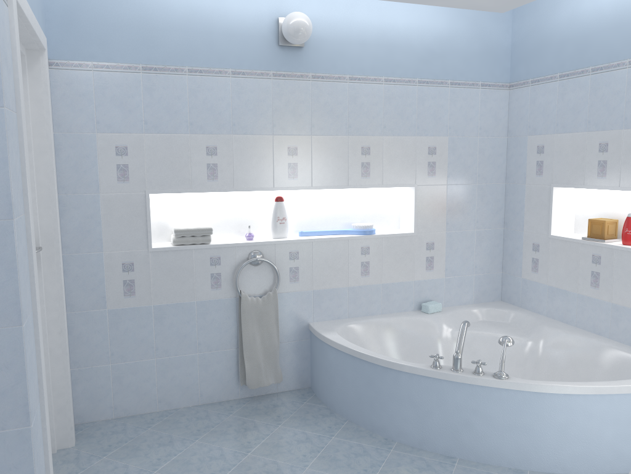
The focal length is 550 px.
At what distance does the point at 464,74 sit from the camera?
3786mm

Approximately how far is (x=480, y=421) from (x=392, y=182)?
164 centimetres

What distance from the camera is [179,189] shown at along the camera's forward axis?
321cm

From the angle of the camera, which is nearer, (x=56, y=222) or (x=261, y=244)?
(x=56, y=222)

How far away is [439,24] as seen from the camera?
3671 millimetres

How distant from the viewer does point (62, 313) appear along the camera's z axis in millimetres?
2829

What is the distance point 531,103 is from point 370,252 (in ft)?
4.90

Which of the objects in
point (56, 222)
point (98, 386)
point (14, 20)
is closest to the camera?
point (14, 20)

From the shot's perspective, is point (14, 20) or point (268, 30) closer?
point (14, 20)

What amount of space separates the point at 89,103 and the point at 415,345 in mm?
2500

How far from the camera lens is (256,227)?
11.8ft

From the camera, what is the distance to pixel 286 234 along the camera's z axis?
3.58m

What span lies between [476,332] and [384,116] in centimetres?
157

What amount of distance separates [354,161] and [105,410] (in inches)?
85.0

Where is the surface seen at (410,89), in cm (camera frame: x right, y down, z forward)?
(64, -98, 366)

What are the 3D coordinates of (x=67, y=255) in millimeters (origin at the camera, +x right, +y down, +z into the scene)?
(-1385, 101, 3051)

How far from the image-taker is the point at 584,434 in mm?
2608

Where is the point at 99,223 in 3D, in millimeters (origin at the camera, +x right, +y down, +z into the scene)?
(-1220, -78, 3087)

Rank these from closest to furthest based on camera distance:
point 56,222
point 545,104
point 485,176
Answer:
point 56,222, point 545,104, point 485,176

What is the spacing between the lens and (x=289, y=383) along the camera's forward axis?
3619 millimetres

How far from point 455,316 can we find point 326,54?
1.98 meters

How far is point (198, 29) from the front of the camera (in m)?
3.14

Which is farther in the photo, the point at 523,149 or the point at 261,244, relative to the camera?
the point at 523,149
